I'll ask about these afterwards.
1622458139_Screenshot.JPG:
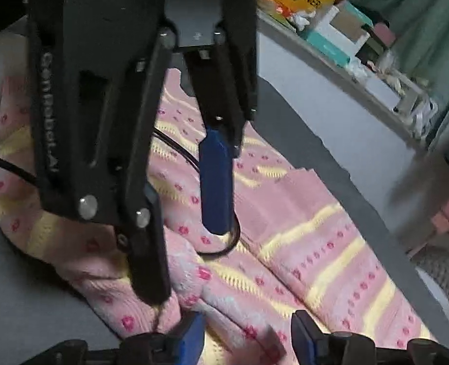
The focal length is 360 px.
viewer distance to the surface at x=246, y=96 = 159 mm.
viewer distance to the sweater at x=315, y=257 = 314 mm.
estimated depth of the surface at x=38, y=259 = 173 mm.
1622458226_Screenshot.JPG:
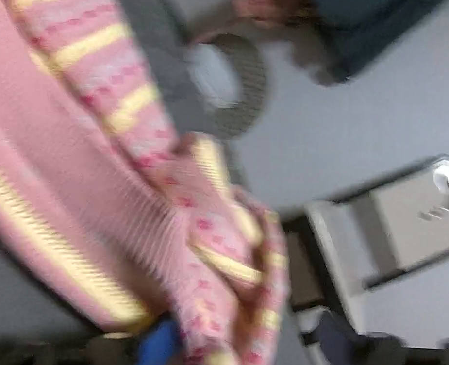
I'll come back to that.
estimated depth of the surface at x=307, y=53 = 1526 mm.
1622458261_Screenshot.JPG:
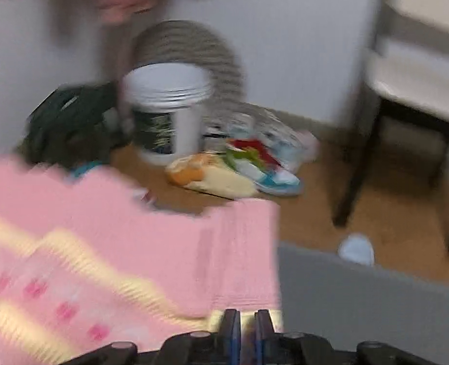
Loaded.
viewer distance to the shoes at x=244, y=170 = 1127 mm.
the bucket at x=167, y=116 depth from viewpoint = 1095 mm.
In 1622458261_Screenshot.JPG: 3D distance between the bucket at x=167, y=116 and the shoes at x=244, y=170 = 289 mm.
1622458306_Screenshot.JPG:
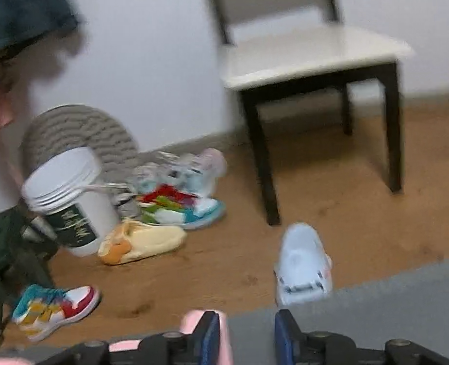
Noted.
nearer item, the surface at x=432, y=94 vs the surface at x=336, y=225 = The surface at x=336, y=225.
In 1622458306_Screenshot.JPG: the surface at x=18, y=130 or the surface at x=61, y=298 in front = The surface at x=61, y=298.
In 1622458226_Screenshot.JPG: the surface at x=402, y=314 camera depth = 1356 mm.
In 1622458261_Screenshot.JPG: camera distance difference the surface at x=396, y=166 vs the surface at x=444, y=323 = 1151 mm.
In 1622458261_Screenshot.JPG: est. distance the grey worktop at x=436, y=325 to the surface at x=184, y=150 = 1056 mm.
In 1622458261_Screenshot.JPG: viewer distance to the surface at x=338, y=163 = 1290 mm.
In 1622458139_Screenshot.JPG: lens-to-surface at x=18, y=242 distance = 167 mm.
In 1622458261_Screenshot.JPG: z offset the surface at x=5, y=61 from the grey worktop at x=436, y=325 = 772 mm.
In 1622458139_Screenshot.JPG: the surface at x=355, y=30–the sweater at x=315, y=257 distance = 970 mm.
